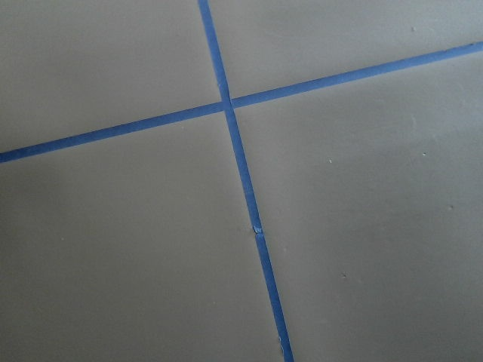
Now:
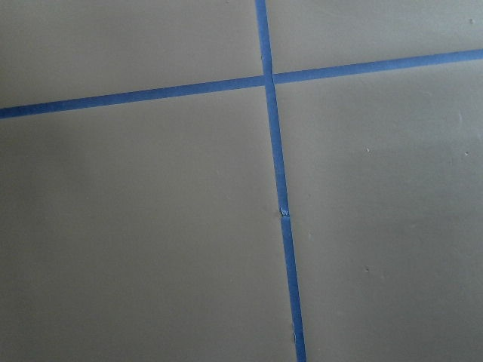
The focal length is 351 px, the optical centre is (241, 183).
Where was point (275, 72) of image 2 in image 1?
[232, 97]
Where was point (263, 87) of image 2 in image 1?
[223, 112]
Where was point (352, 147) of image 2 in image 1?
[315, 160]
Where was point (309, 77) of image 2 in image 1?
[266, 98]
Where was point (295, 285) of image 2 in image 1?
[276, 300]
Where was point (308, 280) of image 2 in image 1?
[288, 293]
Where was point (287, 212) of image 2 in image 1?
[260, 229]
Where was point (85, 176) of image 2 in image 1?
[58, 218]
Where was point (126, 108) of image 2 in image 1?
[91, 148]
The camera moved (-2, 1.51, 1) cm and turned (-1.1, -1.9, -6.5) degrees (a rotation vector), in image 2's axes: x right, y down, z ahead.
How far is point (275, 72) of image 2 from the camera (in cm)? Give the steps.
Match in image 1: (232, 97)
Lens distortion: small
Without the rotation = (232, 97) rotated by (1.1, 1.9, 6.5) degrees = (254, 90)
Disparity in x = 254 - 275 = -21 px
Pixels from centre = 254 - 241 = 13 px
Depth = (focal length · move right - pixels from centre · move ahead) / disparity = (351 · (-2) - 13 · 1) / (-21) = (-702 - 13) / (-21) = -715 / (-21) = 34.0 cm
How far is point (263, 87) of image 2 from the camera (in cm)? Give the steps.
Match in image 1: (223, 112)
Lens distortion: small
Without the rotation = (223, 112) rotated by (1.1, 1.9, 6.5) degrees = (243, 104)
Disparity in x = 243 - 263 = -20 px
Pixels from centre = 243 - 241 = 2 px
Depth = (focal length · move right - pixels from centre · move ahead) / disparity = (351 · (-2) - 2 · 1) / (-20) = (-702 - 2) / (-20) = -704 / (-20) = 35.2 cm
